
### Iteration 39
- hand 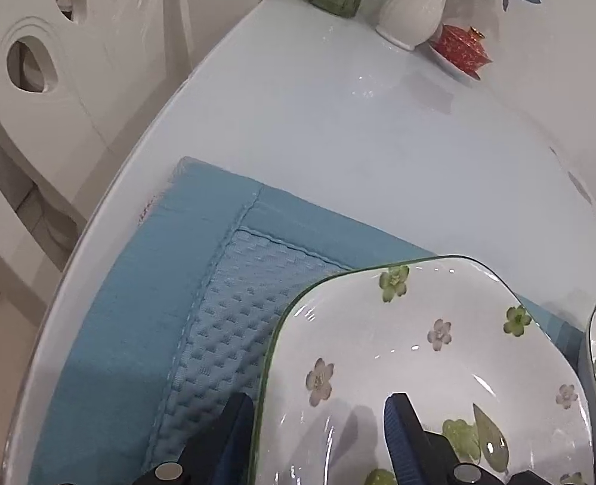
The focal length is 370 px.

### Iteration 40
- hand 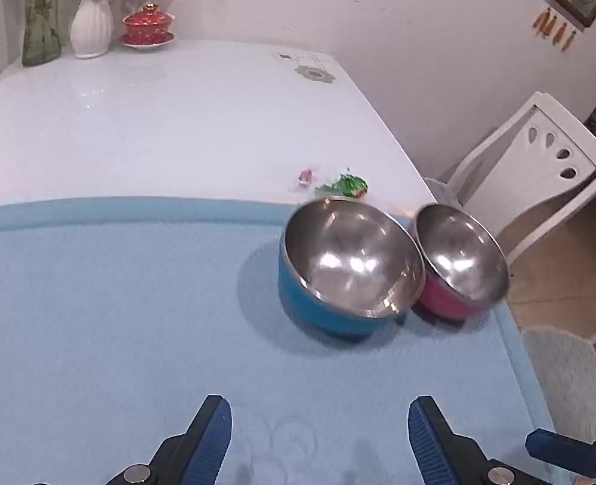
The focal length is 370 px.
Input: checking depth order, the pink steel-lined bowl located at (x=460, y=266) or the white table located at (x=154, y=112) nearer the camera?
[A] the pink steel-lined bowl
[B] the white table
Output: A
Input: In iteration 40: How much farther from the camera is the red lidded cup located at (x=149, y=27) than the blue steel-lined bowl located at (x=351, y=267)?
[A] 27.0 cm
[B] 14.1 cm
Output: A
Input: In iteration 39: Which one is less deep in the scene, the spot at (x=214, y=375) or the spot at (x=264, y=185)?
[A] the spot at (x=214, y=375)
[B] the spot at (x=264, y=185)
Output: A
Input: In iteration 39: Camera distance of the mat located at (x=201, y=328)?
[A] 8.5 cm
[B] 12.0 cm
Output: B
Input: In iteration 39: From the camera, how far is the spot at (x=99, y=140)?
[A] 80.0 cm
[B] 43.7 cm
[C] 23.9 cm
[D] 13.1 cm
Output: C
